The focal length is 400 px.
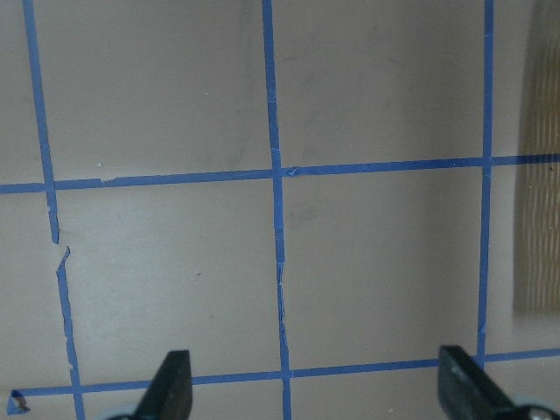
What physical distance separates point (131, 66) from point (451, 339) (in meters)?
0.48

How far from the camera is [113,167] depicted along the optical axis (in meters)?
0.44

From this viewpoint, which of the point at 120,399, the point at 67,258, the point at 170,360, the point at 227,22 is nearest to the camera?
the point at 170,360

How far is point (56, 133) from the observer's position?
42.8cm

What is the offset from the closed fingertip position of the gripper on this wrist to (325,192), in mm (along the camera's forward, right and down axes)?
(295, 34, -76)

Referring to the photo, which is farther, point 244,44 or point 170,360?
point 244,44

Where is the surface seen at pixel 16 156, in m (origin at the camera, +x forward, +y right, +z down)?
(0.430, -0.287, -0.054)

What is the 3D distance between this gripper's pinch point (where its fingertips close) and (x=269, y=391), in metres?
0.37

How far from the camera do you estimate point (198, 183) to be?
445 mm

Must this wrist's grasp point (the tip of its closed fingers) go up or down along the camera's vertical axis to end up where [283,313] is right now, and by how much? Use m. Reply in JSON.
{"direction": "down", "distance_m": 0.065}

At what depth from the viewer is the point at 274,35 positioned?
42.5 cm

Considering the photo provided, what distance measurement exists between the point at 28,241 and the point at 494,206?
0.53 metres

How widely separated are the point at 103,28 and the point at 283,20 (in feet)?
0.61

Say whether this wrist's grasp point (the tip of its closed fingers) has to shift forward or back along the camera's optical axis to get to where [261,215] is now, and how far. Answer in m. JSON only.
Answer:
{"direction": "forward", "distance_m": 0.295}

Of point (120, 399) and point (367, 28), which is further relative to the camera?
point (120, 399)

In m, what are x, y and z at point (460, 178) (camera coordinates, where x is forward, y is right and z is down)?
(0.460, 0.200, -0.033)

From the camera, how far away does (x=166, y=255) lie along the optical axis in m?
0.46

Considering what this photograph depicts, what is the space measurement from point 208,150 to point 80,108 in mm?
140

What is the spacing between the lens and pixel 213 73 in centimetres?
42.8

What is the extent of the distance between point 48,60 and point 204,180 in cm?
20.0

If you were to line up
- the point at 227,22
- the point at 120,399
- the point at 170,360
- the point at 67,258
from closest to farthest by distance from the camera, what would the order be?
the point at 170,360, the point at 227,22, the point at 67,258, the point at 120,399

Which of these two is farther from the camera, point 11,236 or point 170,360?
point 11,236

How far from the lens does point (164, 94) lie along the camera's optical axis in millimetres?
429

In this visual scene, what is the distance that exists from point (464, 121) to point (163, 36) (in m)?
0.34

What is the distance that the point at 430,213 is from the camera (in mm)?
465

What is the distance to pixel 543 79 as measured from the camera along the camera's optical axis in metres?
0.45

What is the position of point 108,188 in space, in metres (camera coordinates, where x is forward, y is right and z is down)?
(0.440, -0.192, -0.020)
